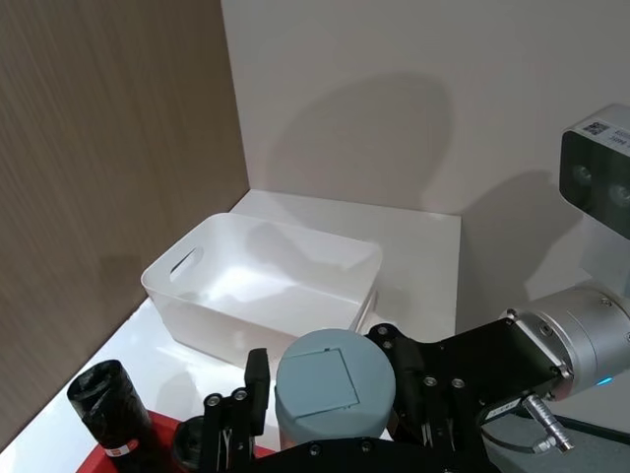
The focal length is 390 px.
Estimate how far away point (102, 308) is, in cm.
57.4
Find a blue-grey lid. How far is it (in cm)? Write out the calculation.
Position in the image: (336, 383)
Endpoints: (276, 389), (394, 380)
Span in the image = √((394 − 276)² + (389 − 380)²) = 118 px
Real span ≈ 5.1 cm
Depth = focal length × real span ÷ span in the image = 390 × 5.1 ÷ 118 = 16.9 cm
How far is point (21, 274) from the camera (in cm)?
44.9
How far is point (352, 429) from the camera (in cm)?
15.2
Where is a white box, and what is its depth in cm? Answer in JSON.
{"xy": [246, 283], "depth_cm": 67.1}
